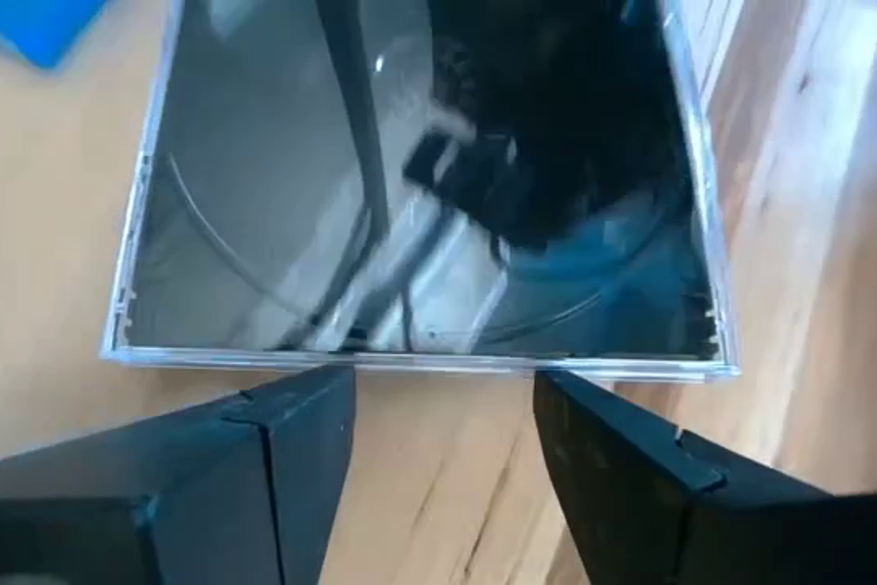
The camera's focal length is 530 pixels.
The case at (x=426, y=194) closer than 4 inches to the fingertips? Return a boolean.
True

